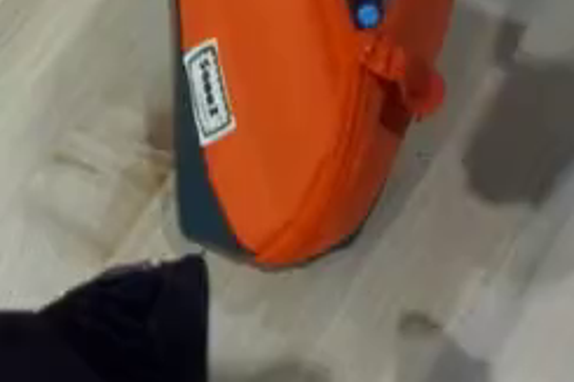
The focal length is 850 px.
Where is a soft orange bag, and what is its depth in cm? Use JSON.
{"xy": [317, 8], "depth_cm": 29.5}
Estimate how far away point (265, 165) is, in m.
0.310
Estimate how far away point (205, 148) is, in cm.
33.1
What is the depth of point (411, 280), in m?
0.366
